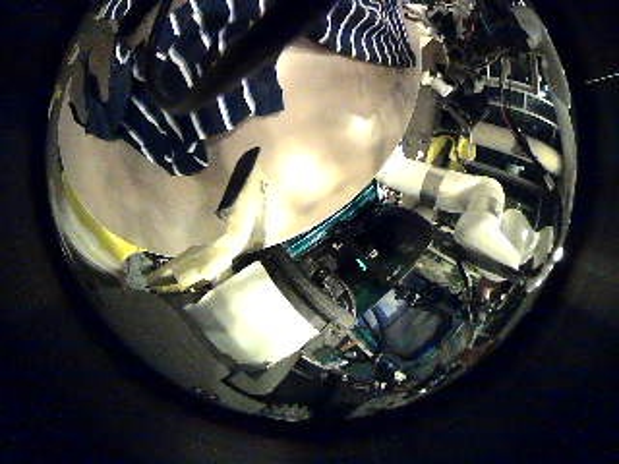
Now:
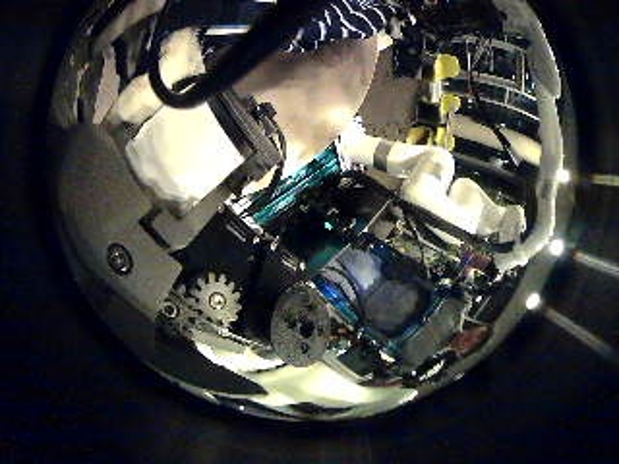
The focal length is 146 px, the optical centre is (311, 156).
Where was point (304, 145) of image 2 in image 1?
[347, 181]
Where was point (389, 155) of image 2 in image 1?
[440, 188]
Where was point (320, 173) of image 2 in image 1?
[354, 203]
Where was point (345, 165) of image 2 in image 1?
[381, 192]
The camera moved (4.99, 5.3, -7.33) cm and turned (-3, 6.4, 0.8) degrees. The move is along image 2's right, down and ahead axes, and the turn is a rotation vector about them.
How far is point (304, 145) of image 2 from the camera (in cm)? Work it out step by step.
Match in image 1: (347, 181)
Lens distortion: small
With the camera's turn undone = (347, 181) rotated by (3, -6.4, -0.8) degrees = (330, 172)
Parallax in y = 172 - 145 = 27 px
Pixels from centre = 172 - 156 = 16 px
Depth = (focal length * move down - pixels from centre * move ahead) / parallax = (146 * 5.3 - 16 * (-7.33)) / 27 = (773.8 - (-117.28)) / 27 = 891.08 / 27 = 33.0 cm
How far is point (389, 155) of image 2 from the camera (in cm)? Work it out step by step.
Match in image 1: (440, 188)
Lens distortion: too large to triangulate
Depth by eye: about 34.9 cm
